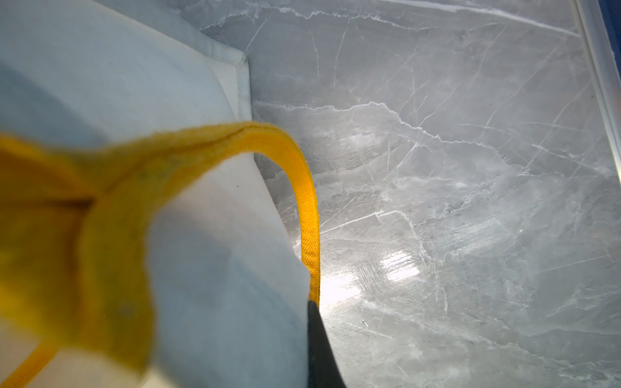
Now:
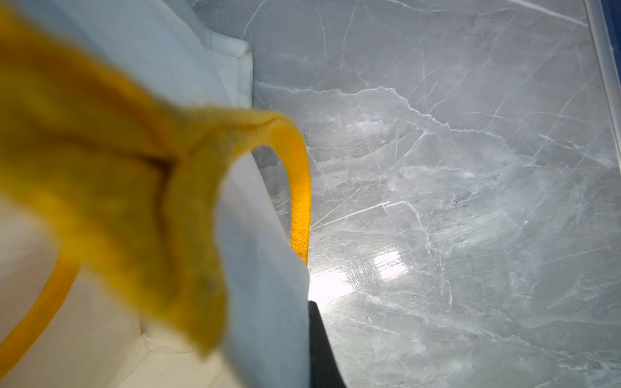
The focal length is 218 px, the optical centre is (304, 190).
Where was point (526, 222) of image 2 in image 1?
[521, 231]
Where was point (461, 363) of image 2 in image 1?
[458, 369]
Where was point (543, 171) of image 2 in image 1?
[537, 180]
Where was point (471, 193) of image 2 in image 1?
[463, 202]
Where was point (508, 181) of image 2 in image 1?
[501, 191]
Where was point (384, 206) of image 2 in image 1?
[378, 215]
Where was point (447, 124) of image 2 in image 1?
[438, 136]
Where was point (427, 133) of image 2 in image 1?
[418, 145]
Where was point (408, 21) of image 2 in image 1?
[397, 39]
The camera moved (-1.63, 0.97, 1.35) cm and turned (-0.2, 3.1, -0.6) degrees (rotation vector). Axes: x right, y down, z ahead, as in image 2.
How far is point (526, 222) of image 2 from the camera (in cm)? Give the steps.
In image 1: (521, 231)
Lens distortion: small
Corrected for the turn = (521, 231) rotated by (0.2, -3.1, 0.6) degrees = (498, 230)
Shift in x = 498 - 526 = -28 px
Pixels from centre = 498 - 304 = 194 px
Depth = (focal length * move right - pixels from centre * move ahead) / shift = (218 * (-1.63) - 194 * 1.35) / (-28) = (-355.34 - 261.9) / (-28) = -617.24 / (-28) = 22.0 cm
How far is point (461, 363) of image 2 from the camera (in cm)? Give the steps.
In image 1: (458, 369)
Lens distortion: small, but non-square pixels can throw off triangulation
Depth by eye: about 24.5 cm
